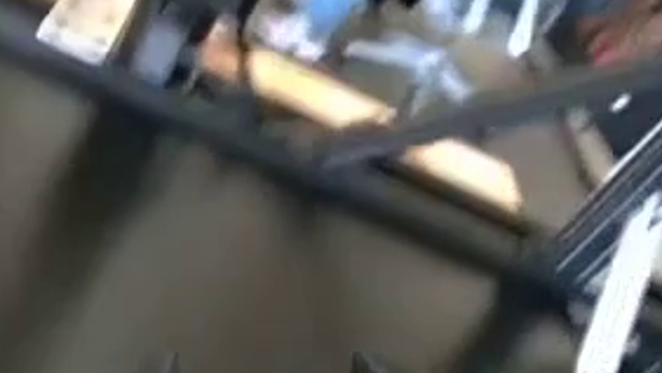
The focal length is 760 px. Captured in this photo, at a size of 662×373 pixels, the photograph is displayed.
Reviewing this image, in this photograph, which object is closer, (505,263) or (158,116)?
(158,116)

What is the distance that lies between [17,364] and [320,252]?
238mm

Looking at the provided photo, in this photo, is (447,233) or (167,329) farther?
(447,233)

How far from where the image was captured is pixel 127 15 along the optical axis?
0.591 m

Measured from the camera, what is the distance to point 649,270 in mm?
582

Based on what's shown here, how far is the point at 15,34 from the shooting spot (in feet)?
1.677

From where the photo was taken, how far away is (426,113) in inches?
22.14

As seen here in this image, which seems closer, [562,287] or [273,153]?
[273,153]

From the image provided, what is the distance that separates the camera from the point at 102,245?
41.1 cm

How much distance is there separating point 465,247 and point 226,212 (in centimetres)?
21.0

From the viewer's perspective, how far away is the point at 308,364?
0.424 metres

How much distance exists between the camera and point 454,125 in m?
0.558

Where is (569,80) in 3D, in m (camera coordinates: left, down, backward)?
(-0.156, -0.069, -0.550)

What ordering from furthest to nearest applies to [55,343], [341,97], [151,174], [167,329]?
[341,97]
[151,174]
[167,329]
[55,343]

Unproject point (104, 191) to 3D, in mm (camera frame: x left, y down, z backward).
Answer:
(137, 2, -448)

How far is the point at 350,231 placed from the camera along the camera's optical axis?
1.815ft

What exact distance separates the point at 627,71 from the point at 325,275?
0.784ft

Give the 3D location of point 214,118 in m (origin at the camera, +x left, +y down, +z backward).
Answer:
(0.085, -0.049, -0.551)

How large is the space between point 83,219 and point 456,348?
10.04 inches

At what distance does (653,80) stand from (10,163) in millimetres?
412

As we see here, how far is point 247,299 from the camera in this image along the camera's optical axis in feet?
1.441

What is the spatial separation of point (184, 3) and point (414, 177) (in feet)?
0.753

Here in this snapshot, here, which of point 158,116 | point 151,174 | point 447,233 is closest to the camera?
point 151,174
